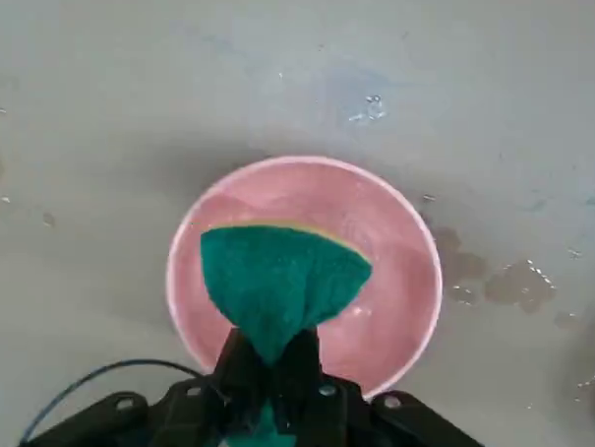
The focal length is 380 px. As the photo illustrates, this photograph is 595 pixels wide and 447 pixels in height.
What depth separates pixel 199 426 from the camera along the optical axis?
8.5 cm

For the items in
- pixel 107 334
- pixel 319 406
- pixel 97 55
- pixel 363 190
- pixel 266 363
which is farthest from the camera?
pixel 107 334

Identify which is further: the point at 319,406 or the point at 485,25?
the point at 485,25

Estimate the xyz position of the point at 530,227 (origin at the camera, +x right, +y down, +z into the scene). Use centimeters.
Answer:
(14.1, 0.3, 22.9)

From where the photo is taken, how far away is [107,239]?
24.3 centimetres

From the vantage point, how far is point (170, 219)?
238mm

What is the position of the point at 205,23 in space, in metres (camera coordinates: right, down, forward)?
(-0.051, -0.110, 0.210)

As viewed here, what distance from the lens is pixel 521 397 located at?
0.257 m

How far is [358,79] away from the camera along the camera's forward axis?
0.700ft

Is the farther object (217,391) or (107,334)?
(107,334)

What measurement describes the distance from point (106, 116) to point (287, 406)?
0.647 ft

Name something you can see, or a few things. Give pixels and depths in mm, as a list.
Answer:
- sponge [282,279]: 133 mm
- pink bowl [427,285]: 194 mm

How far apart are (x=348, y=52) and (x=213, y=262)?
14.3 cm

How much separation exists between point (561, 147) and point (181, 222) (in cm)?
22.9

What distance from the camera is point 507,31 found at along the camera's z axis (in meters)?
0.204

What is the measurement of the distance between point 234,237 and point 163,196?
114 mm

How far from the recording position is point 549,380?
0.253 meters

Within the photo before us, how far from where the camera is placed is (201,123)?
0.223 m
